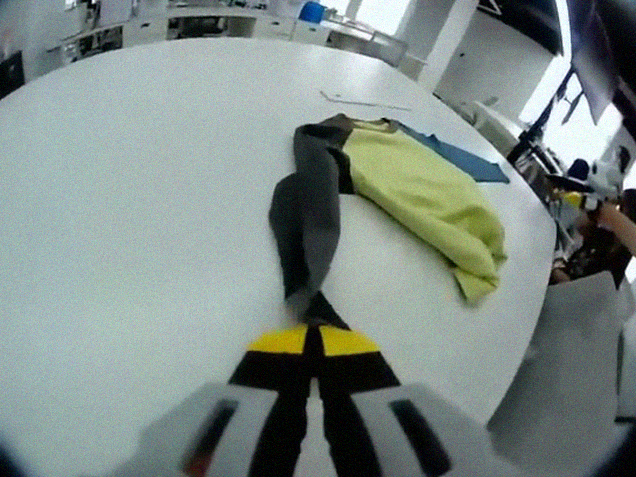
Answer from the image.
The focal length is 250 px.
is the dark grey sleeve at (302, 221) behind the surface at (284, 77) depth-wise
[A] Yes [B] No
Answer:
[B]
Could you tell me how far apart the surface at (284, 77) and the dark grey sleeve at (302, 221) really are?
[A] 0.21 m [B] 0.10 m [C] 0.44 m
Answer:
[C]
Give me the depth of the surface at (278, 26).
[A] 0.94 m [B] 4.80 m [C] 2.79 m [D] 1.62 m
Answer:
[D]
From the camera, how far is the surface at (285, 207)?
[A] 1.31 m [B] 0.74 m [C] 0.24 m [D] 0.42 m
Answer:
[C]
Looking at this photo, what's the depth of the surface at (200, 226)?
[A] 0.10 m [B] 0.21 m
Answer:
[B]
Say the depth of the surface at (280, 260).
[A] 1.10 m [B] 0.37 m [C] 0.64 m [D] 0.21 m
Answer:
[D]
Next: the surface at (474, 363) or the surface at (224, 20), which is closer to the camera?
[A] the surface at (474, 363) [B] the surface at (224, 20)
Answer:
[A]
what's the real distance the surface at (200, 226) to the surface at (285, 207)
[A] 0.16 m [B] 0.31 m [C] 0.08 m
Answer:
[C]
